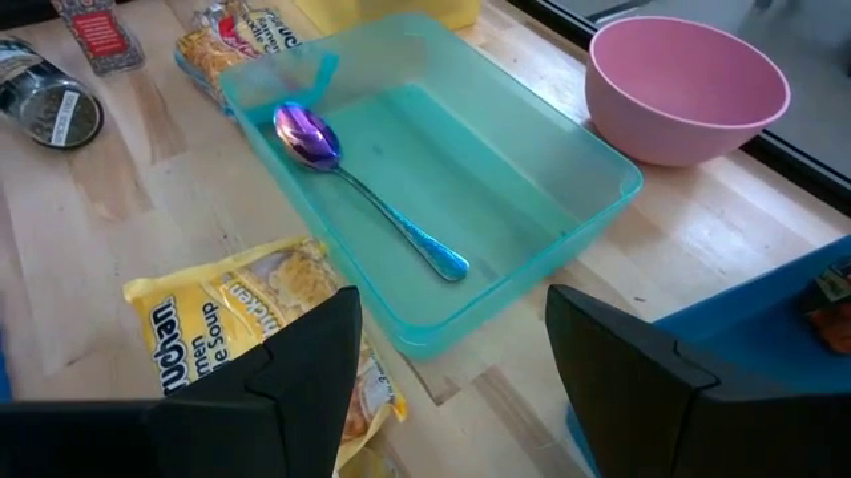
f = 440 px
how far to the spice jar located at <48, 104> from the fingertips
37.9 cm
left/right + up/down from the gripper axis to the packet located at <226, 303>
11.7 cm to the left; 6.1 cm down
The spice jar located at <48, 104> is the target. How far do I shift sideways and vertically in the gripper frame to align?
29.2 cm to the left; 3.5 cm up
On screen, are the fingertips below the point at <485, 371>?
no
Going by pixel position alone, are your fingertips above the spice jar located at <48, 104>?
no
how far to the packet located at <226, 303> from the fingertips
17.2 cm
